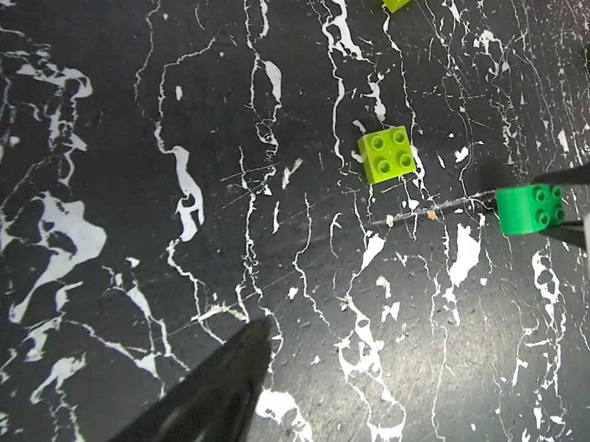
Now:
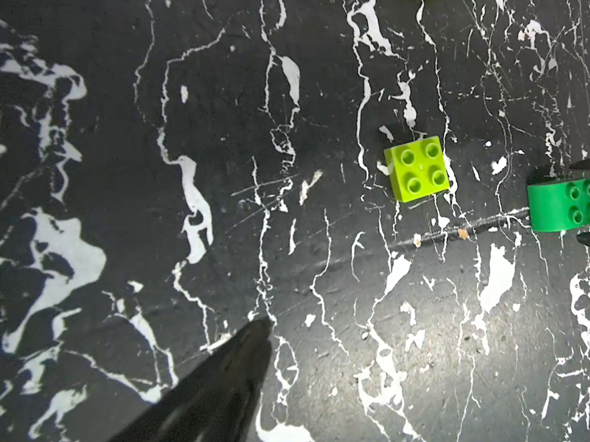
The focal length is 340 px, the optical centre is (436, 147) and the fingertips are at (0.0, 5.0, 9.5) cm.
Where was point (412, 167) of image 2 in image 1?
[381, 152]
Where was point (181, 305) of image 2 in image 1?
[174, 279]
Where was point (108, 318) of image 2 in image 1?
[107, 291]
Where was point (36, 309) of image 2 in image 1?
[41, 282]
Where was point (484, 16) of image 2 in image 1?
[443, 27]
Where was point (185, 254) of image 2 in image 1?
[178, 233]
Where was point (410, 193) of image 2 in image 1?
[381, 174]
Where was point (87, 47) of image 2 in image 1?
[94, 54]
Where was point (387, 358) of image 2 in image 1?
[365, 329]
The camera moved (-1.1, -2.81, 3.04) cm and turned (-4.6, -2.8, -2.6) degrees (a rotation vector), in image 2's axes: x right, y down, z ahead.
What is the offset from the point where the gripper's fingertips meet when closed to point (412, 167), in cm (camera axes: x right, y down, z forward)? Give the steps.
In image 1: (381, 152)
Lens distortion: small
Without the rotation = (381, 152) rotated by (4.6, 2.8, 2.6) degrees = (398, 123)
Shift in y = 123 − 167 = -44 px
Pixels from centre = 123 − 147 = -24 px
Depth = (focal length × move down − pixels from centre × move ahead) ÷ shift = (340 × (-2.81) − (-24) × 3.04) ÷ (-44) = (-955.4 − (-72.96)) ÷ (-44) = -882.44 ÷ (-44) = 20.1 cm
Right of the camera = (x − centre x) × depth ÷ focal length = (412 − 436) × 20.1 ÷ 340 = -1.4 cm
Down from the camera = (y − centre y) × depth ÷ focal length = (167 − 147) × 20.1 ÷ 340 = 1.2 cm
Offset = (right, down, depth) − fingertips = (-1.4, 1.2, 20.1) − (0.0, 5.0, 9.5) = (-1.4, -3.8, 10.6) cm
Would closing now pinch that exact spot? no
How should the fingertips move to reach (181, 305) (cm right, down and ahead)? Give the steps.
In image 1: (174, 279)
Lens distortion: small
Without the rotation = (174, 279) rotated by (4.6, 2.8, 2.6) degrees = (201, 234)
Shift in y = 234 − 305 = -71 px
Pixels from centre = 234 − 147 = 87 px
Depth = (focal length × move down − pixels from centre × move ahead) ÷ shift = (340 × (-2.81) − 87 × 3.04) ÷ (-71) = (-955.4 − 264.48) ÷ (-71) = -1219.88 ÷ (-71) = 17.2 cm
Right of the camera ≈ -12.9 cm
Down from the camera ≈ 7.5 cm
Offset = (right, down, depth) − fingertips = (-12.9, 7.5, 17.2) − (0.0, 5.0, 9.5) = (-12.9, 2.5, 7.7) cm
Would closing now pinch that exact spot? no
